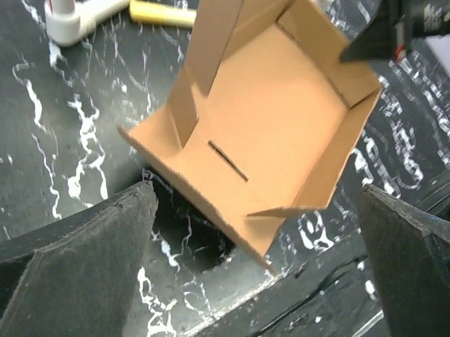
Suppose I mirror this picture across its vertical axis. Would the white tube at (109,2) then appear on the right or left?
Right

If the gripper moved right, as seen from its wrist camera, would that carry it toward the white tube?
No

